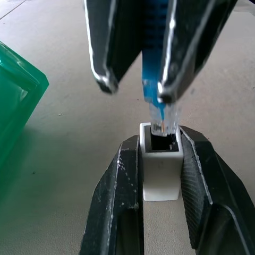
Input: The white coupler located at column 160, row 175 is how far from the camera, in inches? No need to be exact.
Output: Roughly 3 inches.
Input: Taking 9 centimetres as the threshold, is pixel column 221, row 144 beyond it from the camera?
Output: Yes.
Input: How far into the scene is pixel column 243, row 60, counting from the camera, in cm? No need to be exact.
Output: Roughly 20 centimetres.
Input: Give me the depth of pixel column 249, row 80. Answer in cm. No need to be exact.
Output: Roughly 17 centimetres.
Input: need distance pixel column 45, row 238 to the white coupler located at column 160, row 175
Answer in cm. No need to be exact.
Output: Roughly 6 centimetres.
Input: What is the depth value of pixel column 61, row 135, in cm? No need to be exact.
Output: Roughly 15 centimetres.
